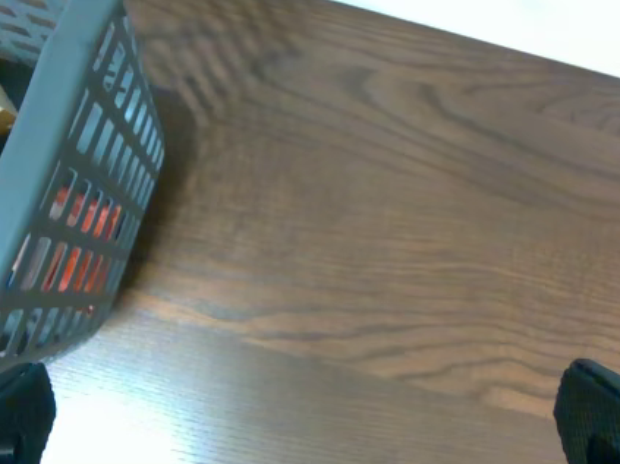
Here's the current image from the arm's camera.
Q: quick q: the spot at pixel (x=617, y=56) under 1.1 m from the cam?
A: Yes
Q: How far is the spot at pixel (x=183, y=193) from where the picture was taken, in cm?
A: 44.7 cm
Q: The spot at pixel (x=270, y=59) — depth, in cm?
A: 47.4 cm
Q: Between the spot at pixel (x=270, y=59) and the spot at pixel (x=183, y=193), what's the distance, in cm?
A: 16.0 cm
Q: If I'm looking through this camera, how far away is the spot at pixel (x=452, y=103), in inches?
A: 18.7 in
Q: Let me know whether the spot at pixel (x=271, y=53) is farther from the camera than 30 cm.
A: Yes
